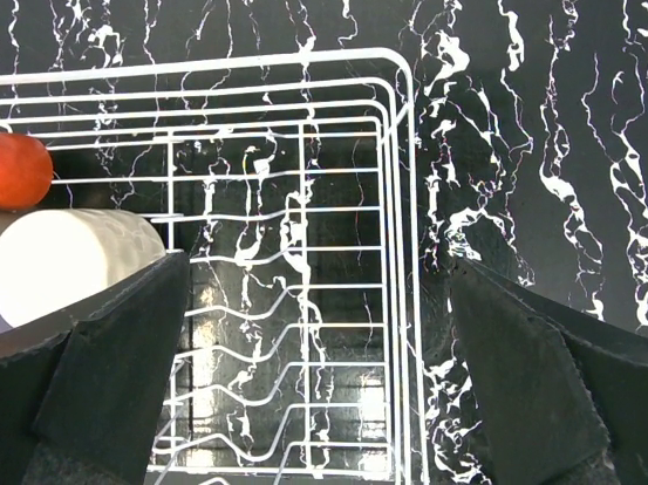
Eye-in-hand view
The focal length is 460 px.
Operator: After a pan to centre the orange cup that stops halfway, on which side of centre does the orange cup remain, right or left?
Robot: left
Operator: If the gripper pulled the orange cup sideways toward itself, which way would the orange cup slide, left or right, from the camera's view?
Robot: right
